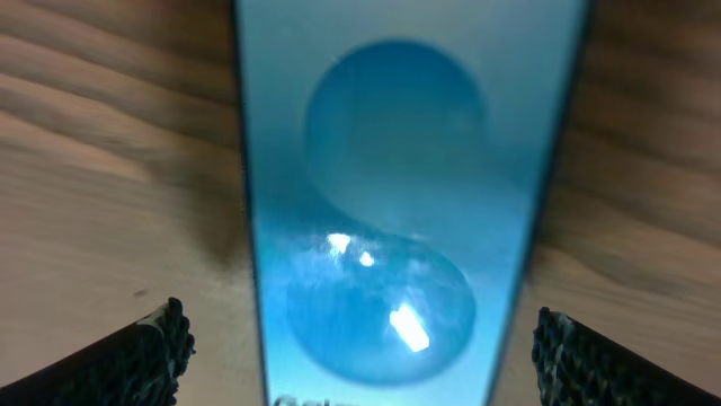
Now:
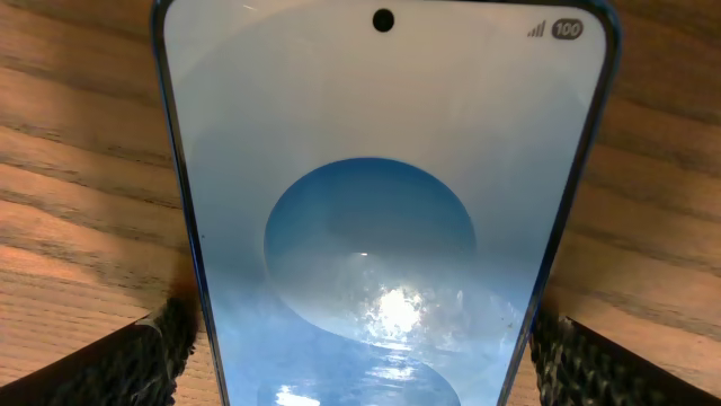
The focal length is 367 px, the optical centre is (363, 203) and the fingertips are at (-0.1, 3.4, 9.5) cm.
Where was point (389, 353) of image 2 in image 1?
[409, 244]
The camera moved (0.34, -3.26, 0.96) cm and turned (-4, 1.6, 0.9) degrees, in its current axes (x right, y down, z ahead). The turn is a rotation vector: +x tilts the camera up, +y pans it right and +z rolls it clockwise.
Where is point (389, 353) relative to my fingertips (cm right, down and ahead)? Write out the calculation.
Same point in image 1: (409, 244)
Lens distortion: small
Without the rotation = (409, 244) rotated by (4, -1.6, -0.9) degrees = (399, 217)
Parallax in y = 217 − 353 = -136 px
Pixels from centre = 217 − 203 = 14 px
Depth = (focal length × move down − pixels from centre × move ahead) ÷ parallax = (367 × (-3.26) − 14 × 0.96) ÷ (-136) = (-1196.42 − 13.44) ÷ (-136) = -1209.86 ÷ (-136) = 8.9 cm
Right of the camera = (x − centre x) × depth ÷ focal length = (389 − 363) × 8.9 ÷ 367 = 0.6 cm
Down from the camera = (y − centre y) × depth ÷ focal length = (353 − 203) × 8.9 ÷ 367 = 3.6 cm
From the fingertips = (right, down, depth) − fingertips = (0.6, 3.6, 8.9) − (-0.1, 3.4, 9.5) = (0.7, 0.2, -0.6) cm
Is that point where the fingertips would close? yes
